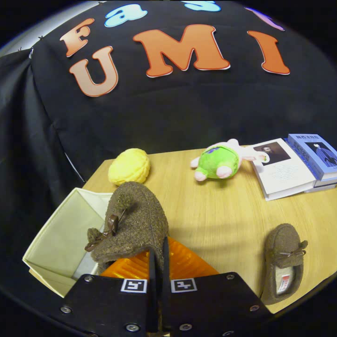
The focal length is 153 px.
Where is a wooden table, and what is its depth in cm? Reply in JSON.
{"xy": [231, 220], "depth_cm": 34.5}
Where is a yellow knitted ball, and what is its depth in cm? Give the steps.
Position in the image: (129, 166)
Endpoints: (108, 169), (150, 164)
Size in pixels = √((150 − 108)² + (169 − 164)²) = 42 px
Physical size ≈ 15.3 cm
Depth = focal length × physical size / size in pixels = 153 × 15.3 / 42 = 55.7 cm
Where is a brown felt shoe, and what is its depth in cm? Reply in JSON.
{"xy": [132, 225], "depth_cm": 12.9}
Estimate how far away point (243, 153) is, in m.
0.394
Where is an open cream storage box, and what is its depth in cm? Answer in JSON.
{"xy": [57, 243], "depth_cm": 28.0}
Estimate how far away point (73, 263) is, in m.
0.312
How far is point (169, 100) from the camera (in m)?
0.619
